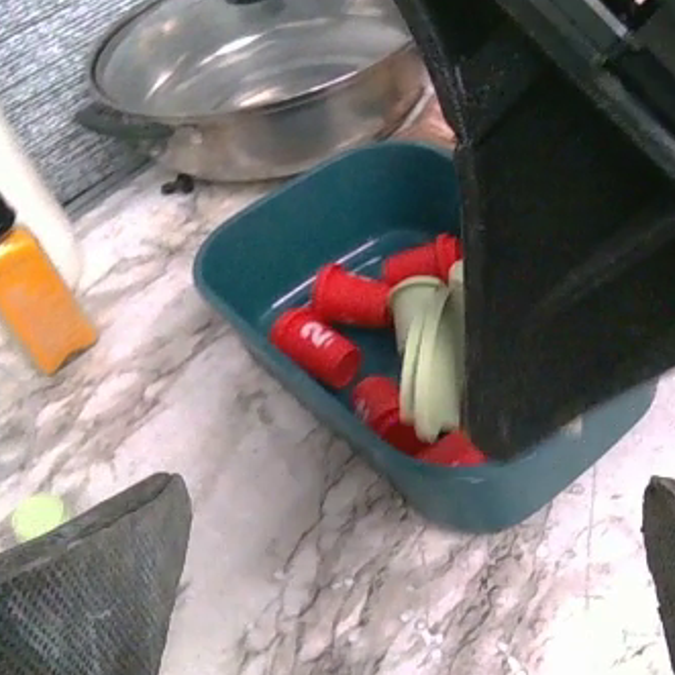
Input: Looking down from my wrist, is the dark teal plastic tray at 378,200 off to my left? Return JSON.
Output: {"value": true}
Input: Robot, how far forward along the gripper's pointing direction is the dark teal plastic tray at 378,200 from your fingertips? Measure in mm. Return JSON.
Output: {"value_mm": 333}
